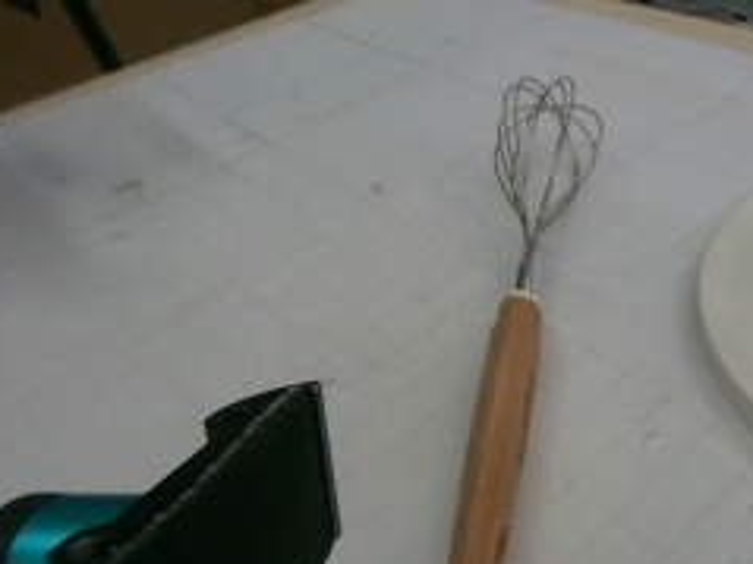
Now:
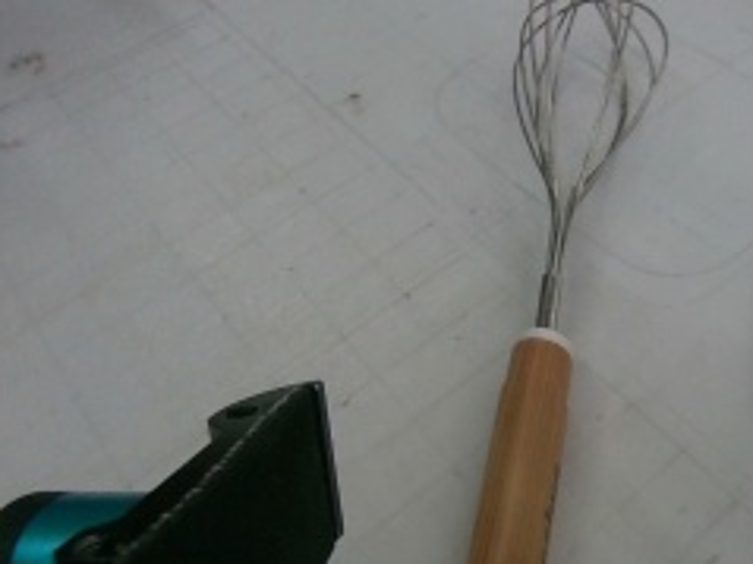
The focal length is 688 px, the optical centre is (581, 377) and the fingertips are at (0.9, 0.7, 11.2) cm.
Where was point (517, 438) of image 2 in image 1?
[503, 351]
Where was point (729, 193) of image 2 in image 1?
[654, 220]
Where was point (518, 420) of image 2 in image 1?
[503, 342]
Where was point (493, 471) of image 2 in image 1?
[487, 373]
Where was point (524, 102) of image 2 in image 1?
[503, 171]
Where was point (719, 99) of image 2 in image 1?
[645, 165]
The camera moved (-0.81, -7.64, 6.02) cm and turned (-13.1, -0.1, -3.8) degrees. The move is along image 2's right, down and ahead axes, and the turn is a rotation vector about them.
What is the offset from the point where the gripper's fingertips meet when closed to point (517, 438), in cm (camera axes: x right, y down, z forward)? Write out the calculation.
Match in image 1: (503, 351)
Lens distortion: small
Corrected for the turn = (503, 351) rotated by (13.1, 0.1, 3.8) degrees = (509, 184)
Shift in y = 184 - 438 = -254 px
Pixels from centre = 184 - 377 = -193 px
Depth = (focal length * move down - pixels from centre * move ahead) / shift = (688 * (-7.64) - (-193) * 6.02) / (-254) = (-5256.32 - (-1161.86)) / (-254) = -4094.46 / (-254) = 16.1 cm
Right of the camera = (x - centre x) * depth / focal length = (517 - 581) * 16.1 / 688 = -1.5 cm
Down from the camera = (y - centre y) * depth / focal length = (438 - 377) * 16.1 / 688 = 1.4 cm
From the fingertips = (right, down, depth) - fingertips = (-1.5, 1.4, 16.1) - (0.9, 0.7, 11.2) = (-2.4, 0.7, 4.9) cm
Would closing now pinch that exact spot? no
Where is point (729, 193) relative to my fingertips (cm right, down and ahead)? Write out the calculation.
Match in image 1: (654, 220)
Lens distortion: small
Corrected for the turn = (654, 220) rotated by (13.1, 0.1, 3.8) degrees = (678, 48)
Shift in y = 48 - 193 = -145 px
Pixels from centre = 48 - 377 = -329 px
Depth = (focal length * move down - pixels from centre * move ahead) / shift = (688 * (-7.64) - (-329) * 6.02) / (-145) = (-5256.32 - (-1980.58)) / (-145) = -3275.74 / (-145) = 22.6 cm
Right of the camera = (x - centre x) * depth / focal length = (729 - 581) * 22.6 / 688 = 4.9 cm
Down from the camera = (y - centre y) * depth / focal length = (193 - 377) * 22.6 / 688 = -6.0 cm
From the fingertips = (right, down, depth) - fingertips = (4.9, -6.0, 22.6) - (0.9, 0.7, 11.2) = (4.0, -6.7, 11.4) cm
Would closing now pinch that exact spot? no
